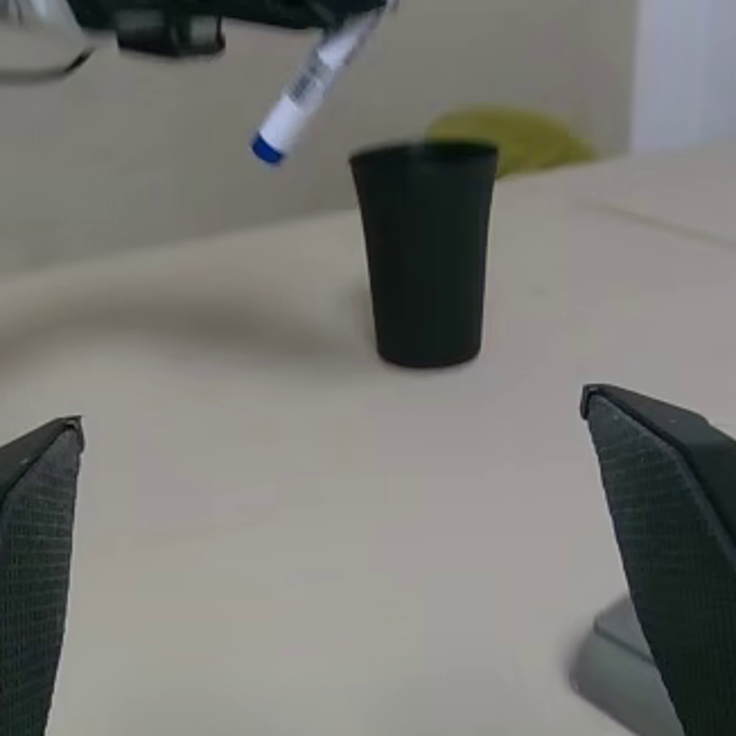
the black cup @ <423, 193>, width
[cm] About 6.7 centimetres
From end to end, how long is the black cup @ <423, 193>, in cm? About 13.2 centimetres
